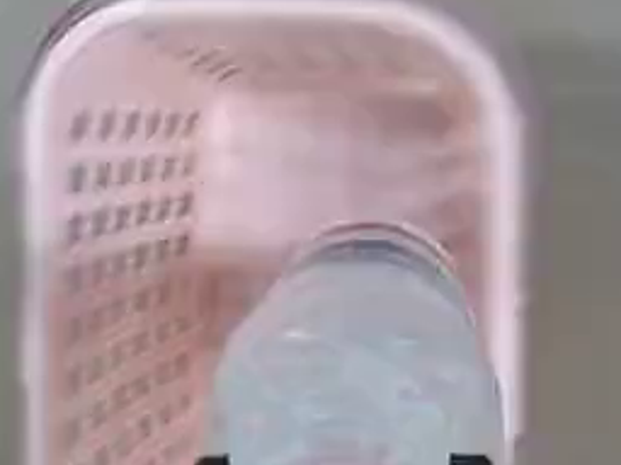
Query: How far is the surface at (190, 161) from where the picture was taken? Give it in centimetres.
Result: 47 centimetres
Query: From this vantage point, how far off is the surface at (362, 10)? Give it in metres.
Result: 0.31 metres
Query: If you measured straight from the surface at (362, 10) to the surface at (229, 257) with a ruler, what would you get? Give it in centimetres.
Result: 21 centimetres
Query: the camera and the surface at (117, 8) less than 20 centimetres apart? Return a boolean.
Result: false
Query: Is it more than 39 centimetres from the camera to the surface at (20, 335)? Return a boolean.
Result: true
